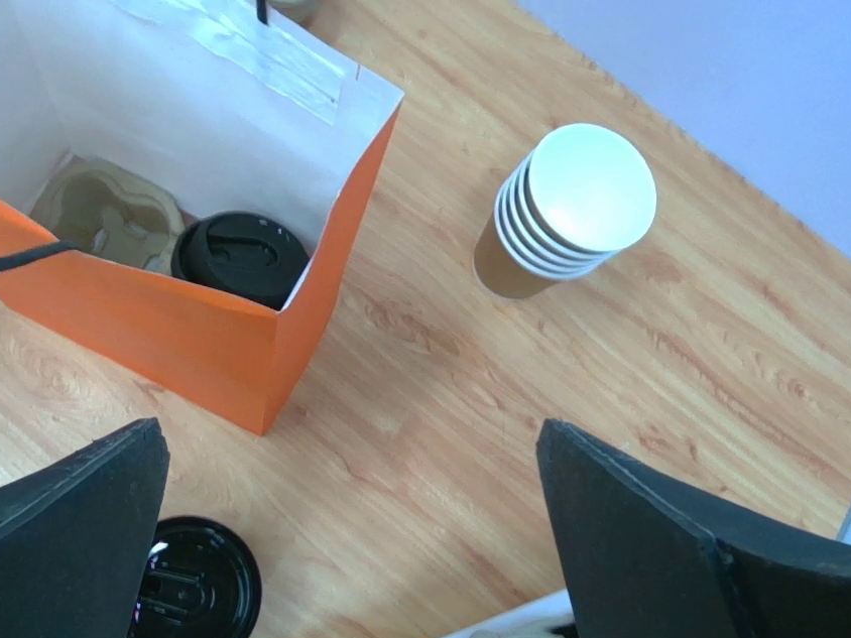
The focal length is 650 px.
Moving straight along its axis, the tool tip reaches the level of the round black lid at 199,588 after 6 cm.
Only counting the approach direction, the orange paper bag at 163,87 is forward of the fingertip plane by 25 cm.
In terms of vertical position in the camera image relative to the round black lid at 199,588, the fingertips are further up.
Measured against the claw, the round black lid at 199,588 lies left.
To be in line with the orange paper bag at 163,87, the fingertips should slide 10 cm to the left.
